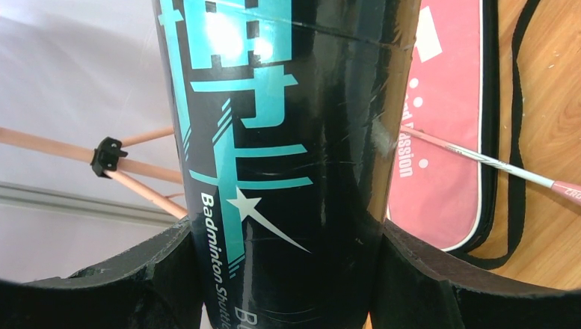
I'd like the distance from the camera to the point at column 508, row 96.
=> 31.6 cm
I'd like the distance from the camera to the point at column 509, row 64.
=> 32.3 cm
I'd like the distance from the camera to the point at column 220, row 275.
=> 9.3 cm
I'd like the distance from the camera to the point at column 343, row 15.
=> 6.4 cm
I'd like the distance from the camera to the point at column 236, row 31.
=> 6.5 cm
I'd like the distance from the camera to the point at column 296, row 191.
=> 7.8 cm
